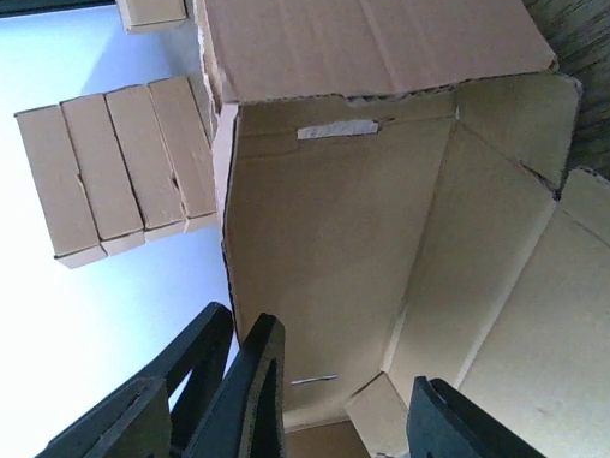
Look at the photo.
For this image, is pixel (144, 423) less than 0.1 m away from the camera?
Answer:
Yes.
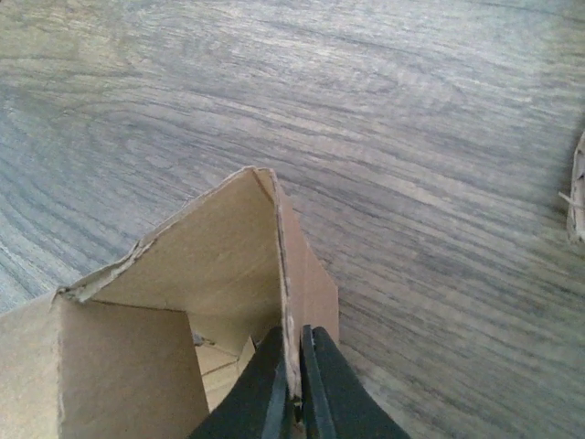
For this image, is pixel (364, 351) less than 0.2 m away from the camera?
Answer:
Yes.
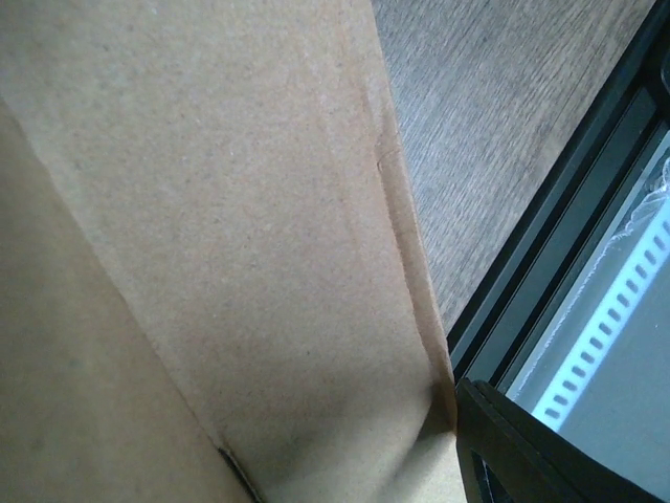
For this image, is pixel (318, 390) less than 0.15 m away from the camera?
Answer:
Yes.
